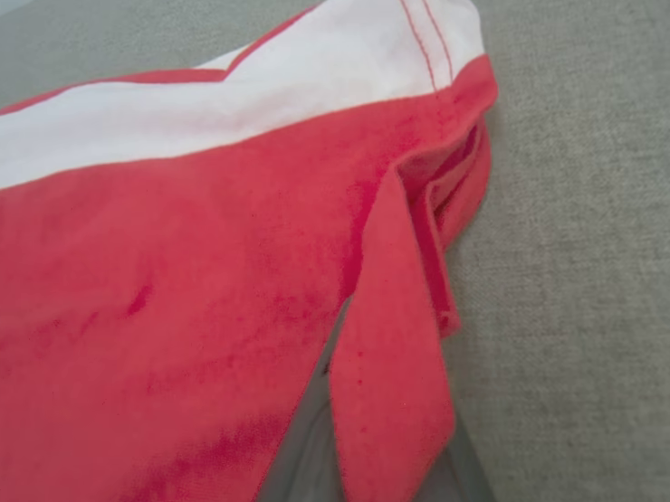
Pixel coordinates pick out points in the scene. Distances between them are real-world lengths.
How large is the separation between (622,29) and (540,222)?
69 mm

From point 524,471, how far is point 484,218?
6.1cm

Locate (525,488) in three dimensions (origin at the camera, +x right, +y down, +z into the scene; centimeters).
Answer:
(3.9, 4.8, 8.2)

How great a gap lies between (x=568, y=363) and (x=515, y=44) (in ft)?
0.33

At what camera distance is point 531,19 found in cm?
14.0

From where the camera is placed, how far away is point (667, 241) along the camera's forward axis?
0.09 metres

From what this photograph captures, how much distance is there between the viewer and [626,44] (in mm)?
121

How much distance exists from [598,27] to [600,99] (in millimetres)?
29

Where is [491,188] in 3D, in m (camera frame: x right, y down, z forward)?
(0.042, -0.017, 0.116)

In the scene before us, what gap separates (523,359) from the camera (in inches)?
3.65

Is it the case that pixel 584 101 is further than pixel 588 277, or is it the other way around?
pixel 584 101

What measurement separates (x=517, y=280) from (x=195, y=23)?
194mm

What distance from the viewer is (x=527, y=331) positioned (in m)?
0.10

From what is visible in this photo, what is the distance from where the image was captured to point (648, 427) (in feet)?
0.25

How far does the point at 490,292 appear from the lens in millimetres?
103

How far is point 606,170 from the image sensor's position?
0.10 m

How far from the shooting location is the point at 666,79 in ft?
0.36

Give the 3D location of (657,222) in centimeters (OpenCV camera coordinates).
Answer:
(7.5, -0.7, 9.4)

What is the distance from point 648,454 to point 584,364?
2.1 cm
